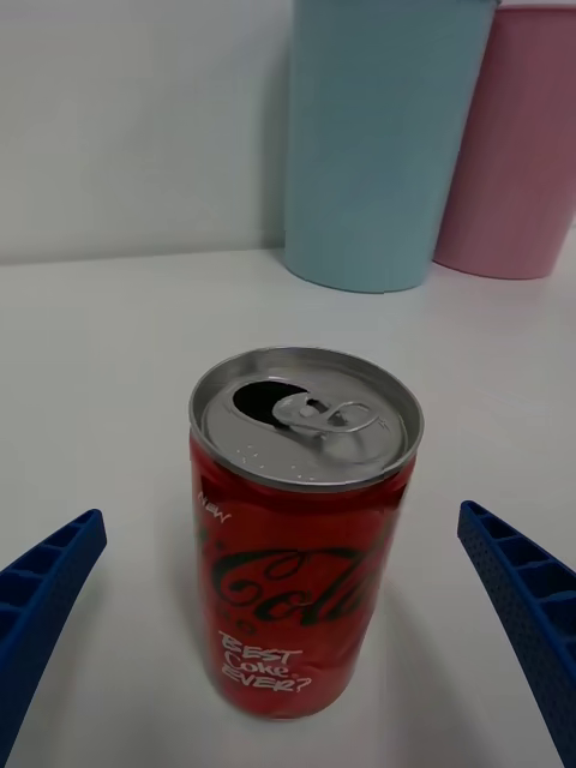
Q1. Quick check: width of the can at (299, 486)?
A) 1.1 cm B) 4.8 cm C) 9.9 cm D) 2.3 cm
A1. B) 4.8 cm

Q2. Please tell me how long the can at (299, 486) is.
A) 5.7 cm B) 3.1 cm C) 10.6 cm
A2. C) 10.6 cm

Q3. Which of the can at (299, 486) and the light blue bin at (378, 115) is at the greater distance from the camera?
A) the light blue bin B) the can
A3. A) the light blue bin

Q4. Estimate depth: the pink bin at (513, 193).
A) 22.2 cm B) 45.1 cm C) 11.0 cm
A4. B) 45.1 cm

